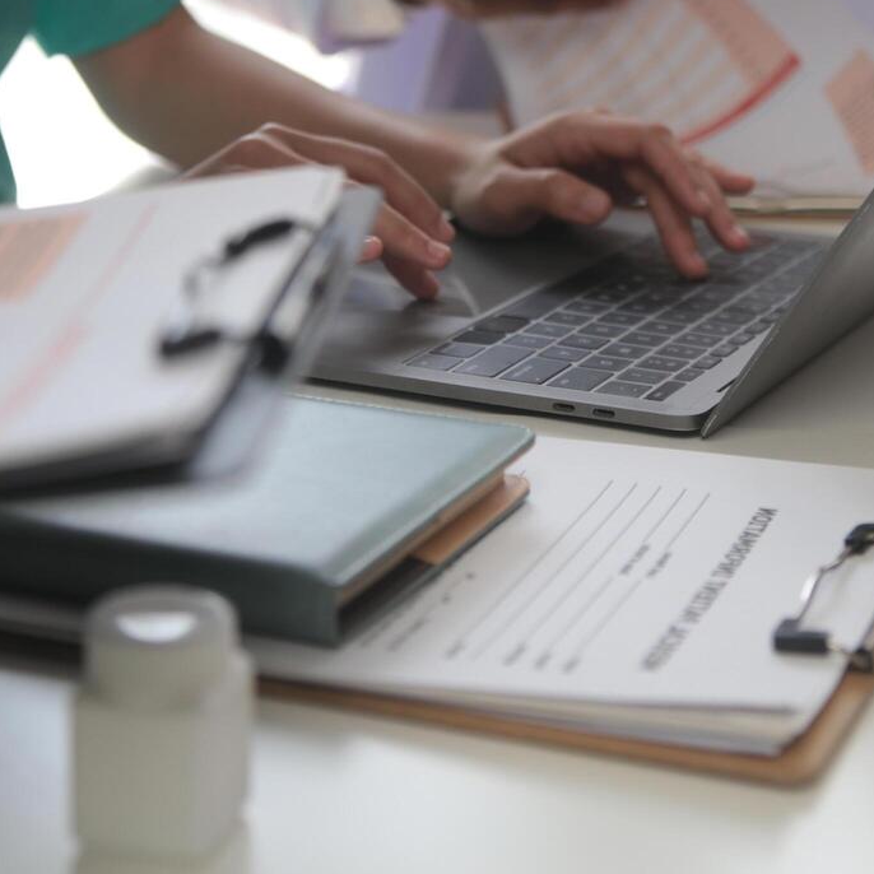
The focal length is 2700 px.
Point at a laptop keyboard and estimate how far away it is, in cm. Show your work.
Pixel: (633, 322)
Edges: (408, 363), (809, 274)
Span in pixels = √((809 - 408)² + (363 - 274)²) = 411 px
Physical span ≈ 15.5 cm
Distance from the camera = focal length · physical span / span in pixels = 2700 · 15.5 / 411 = 101.8 cm
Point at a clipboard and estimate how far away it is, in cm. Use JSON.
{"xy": [706, 761], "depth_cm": 67.9}
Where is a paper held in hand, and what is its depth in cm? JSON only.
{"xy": [721, 63], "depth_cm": 133.0}
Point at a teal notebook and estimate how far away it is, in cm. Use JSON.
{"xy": [247, 526], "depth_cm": 71.8}
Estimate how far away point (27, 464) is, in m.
0.577
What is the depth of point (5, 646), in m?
0.724
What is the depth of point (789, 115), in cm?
130.4
